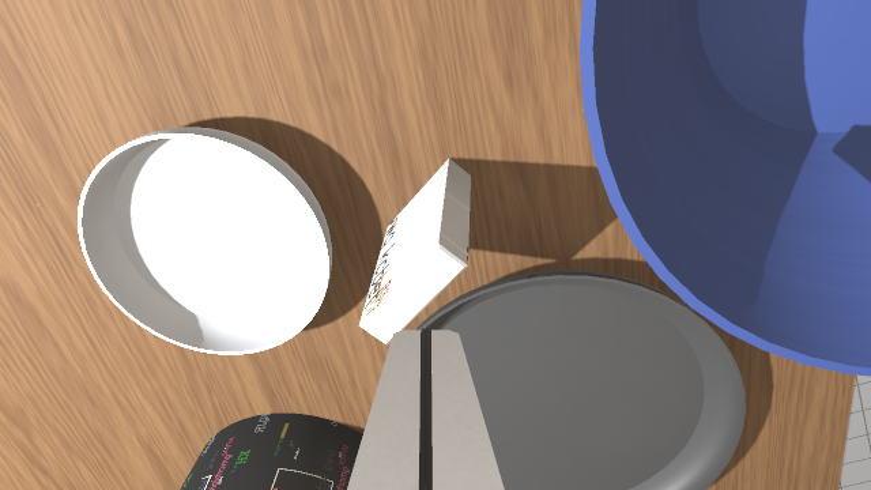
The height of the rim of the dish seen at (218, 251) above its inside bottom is 0.015 m.
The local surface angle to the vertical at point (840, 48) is 90°.
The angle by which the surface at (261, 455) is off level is 89°.
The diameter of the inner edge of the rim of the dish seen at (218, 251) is 0.089 m.
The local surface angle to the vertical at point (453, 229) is 0°.
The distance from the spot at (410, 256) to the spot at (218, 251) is 0.099 m.
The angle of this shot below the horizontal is 61°.
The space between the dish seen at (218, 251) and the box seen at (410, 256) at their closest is 0.019 m.
